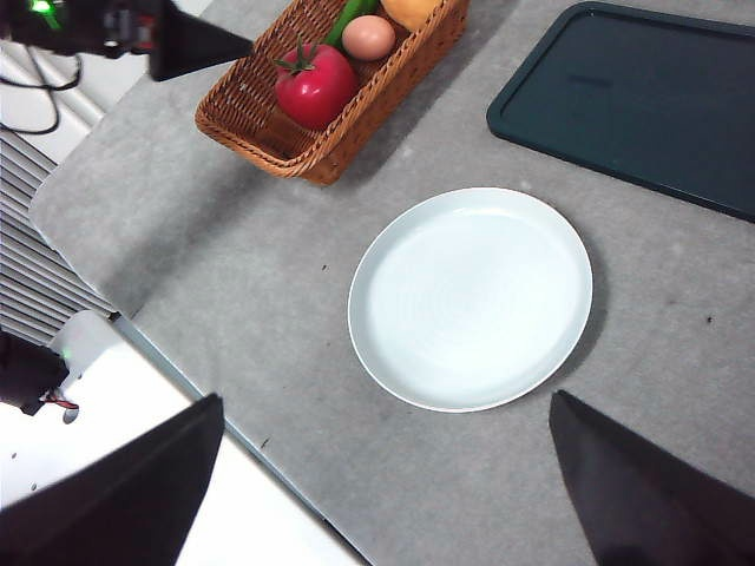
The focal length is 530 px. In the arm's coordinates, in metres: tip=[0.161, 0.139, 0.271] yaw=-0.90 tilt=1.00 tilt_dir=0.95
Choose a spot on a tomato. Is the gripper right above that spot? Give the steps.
Tomato: at (315, 83)
Spot straight below the gripper: (554, 543)
Gap right in the picture ~ -0.137 m
Gap up in the picture ~ 0.376 m
Picture right, in the arm's axes = (cos(yaw), sin(yaw)) = (cos(-0.90), sin(-0.90)) = (0.622, -0.783)
Picture up, in the arm's axes = (-sin(yaw), cos(yaw)) = (0.783, 0.622)
Move = gap right * picture right + gap up * picture up = -0.137 * (0.622, -0.783) + 0.376 * (0.783, 0.622) = (0.209, 0.341) m
Goal = tip + move = (0.161, 0.139) + (0.209, 0.341) = (0.370, 0.480) m
Length of the move = sqrt(0.209**2 + 0.341**2) = 0.400 m
Lined up (within 0.02 m)? 0.400 >= 0.02, so no
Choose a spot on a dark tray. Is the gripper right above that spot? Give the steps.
Dark tray: at (628, 93)
Spot straight below the gripper: (554, 543)
Gap right in the picture ~ 0.117 m
Gap up in the picture ~ 0.329 m
Picture right, in the arm's axes = (cos(yaw), sin(yaw)) = (cos(-0.90), sin(-0.90)) = (0.622, -0.783)
Picture up, in the arm's axes = (-sin(yaw), cos(yaw)) = (0.783, 0.622)
Move = gap right * picture right + gap up * picture up = 0.117 * (0.622, -0.783) + 0.329 * (0.783, 0.622) = (0.330, 0.113) m
Goal = tip + move = (0.161, 0.139) + (0.330, 0.113) = (0.491, 0.252) m
Length of the move = sqrt(0.330**2 + 0.113**2) = 0.349 m
Lined up (within 0.02 m)? 0.349 >= 0.02, so no
